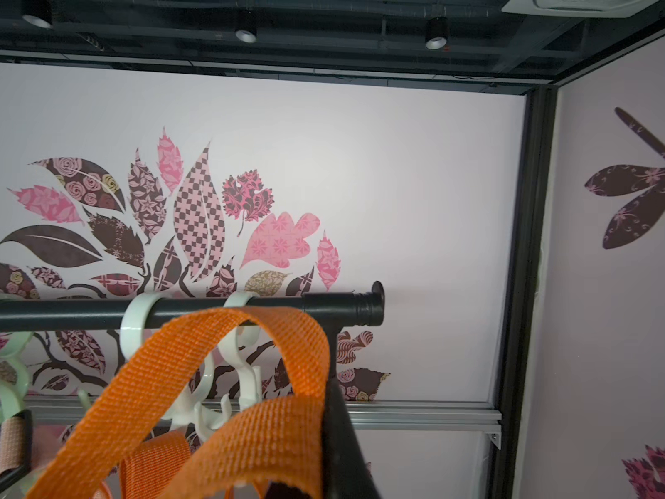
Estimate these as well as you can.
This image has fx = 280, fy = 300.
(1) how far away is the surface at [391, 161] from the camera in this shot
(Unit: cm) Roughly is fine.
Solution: Roughly 48 cm.
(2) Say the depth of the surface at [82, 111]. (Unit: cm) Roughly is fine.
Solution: I'd estimate 43 cm.
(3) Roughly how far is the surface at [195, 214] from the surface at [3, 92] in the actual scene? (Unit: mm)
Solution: 342 mm
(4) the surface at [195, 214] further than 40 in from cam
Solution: No
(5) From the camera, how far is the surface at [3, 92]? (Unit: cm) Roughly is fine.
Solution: Somewhere near 41 cm.
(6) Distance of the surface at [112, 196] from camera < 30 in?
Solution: Yes
